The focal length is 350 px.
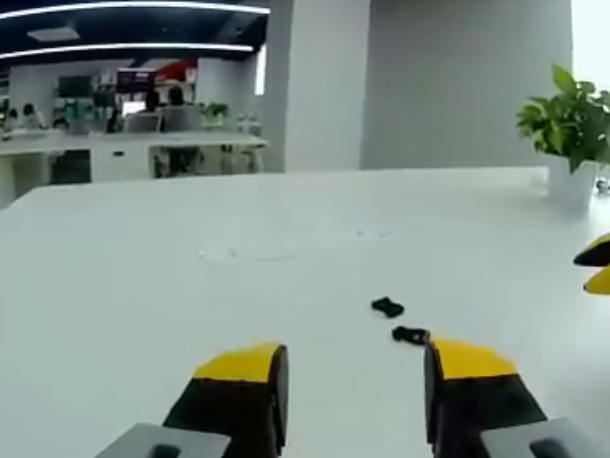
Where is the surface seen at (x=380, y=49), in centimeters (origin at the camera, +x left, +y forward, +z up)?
(-80.8, 344.8, 196.4)

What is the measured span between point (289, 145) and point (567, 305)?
2.497 m

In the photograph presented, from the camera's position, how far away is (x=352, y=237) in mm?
510

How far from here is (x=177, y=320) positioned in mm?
290

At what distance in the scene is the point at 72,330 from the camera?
0.244m

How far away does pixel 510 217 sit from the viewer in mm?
610

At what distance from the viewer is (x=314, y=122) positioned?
2677mm

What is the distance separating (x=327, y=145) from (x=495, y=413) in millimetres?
2803

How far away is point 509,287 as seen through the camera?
0.350m

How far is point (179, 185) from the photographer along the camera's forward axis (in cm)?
77.7

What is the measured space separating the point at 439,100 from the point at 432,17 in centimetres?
84.7

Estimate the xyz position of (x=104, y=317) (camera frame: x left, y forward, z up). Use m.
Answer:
(0.180, 0.272, -0.083)

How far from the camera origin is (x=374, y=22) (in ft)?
11.462

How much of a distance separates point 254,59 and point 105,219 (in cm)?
476.9

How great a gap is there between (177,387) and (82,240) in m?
0.323

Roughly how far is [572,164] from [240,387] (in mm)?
861

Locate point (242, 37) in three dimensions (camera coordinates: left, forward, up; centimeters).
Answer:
(96.4, 447.8, 269.7)

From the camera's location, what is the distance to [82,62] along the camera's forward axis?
407.5cm

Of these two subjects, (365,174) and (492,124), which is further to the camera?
(492,124)

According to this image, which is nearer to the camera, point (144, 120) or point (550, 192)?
point (550, 192)

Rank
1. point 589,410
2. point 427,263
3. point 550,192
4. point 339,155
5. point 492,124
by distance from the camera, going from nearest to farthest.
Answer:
point 589,410
point 427,263
point 550,192
point 492,124
point 339,155

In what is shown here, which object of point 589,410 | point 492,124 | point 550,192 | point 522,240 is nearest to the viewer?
point 589,410
